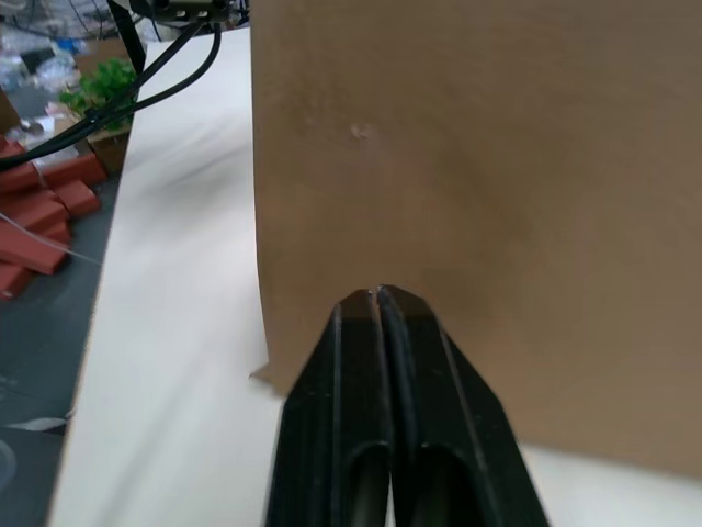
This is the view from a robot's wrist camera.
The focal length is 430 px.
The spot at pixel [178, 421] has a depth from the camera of 18 centimeters.
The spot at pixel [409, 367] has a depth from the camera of 7 centimeters.
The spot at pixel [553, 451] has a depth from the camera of 14 centimeters.
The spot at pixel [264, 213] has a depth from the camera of 12 centimeters.
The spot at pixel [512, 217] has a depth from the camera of 10 centimeters.
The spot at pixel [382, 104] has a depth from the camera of 10 centimeters.
